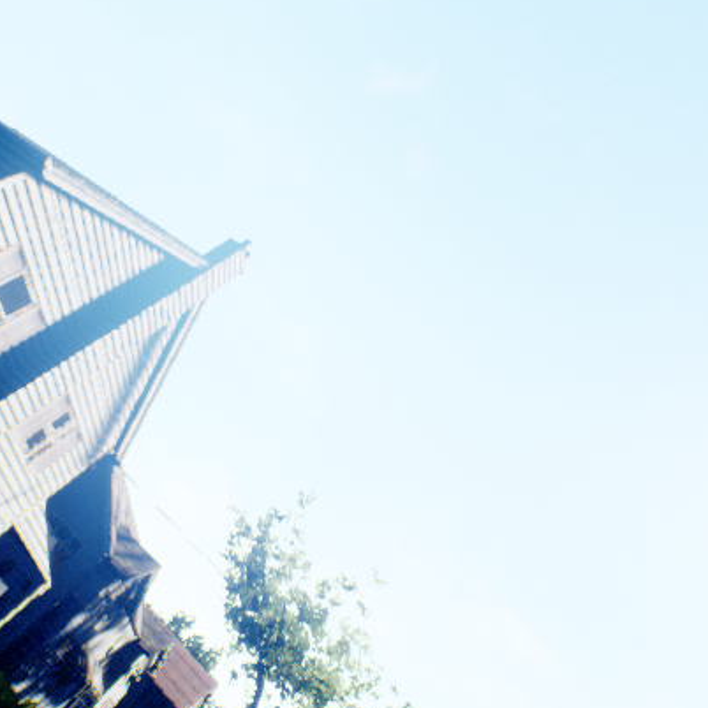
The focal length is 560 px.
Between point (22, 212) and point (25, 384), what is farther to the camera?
point (25, 384)

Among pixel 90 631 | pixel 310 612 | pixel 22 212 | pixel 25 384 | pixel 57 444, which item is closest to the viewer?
pixel 22 212

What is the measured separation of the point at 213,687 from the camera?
55077 mm

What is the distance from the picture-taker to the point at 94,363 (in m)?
13.5

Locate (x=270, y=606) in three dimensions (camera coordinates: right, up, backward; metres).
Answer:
(-6.15, -17.44, -40.30)

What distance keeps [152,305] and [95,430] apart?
4.79 metres

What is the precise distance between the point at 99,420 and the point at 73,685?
98.0 ft

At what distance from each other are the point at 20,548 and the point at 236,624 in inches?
785

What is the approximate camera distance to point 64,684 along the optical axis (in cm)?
3460

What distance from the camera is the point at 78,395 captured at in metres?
14.6

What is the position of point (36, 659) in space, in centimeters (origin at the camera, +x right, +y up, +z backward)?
(-1579, -1499, -2711)

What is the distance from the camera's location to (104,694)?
126ft

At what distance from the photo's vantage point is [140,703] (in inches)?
1945

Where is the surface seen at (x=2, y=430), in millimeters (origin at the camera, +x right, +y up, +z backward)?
(-8106, -1750, -12140)

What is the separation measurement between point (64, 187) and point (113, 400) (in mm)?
7754

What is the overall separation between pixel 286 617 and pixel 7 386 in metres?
31.4

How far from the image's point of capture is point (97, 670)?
36767 mm

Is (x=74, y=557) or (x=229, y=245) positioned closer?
(x=229, y=245)

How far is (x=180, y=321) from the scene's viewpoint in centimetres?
1660

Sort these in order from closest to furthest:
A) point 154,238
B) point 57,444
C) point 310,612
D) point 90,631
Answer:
point 154,238 → point 57,444 → point 90,631 → point 310,612

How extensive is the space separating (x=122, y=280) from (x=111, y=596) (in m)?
25.9

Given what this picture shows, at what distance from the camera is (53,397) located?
13.0 metres

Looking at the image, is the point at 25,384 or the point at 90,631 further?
the point at 90,631
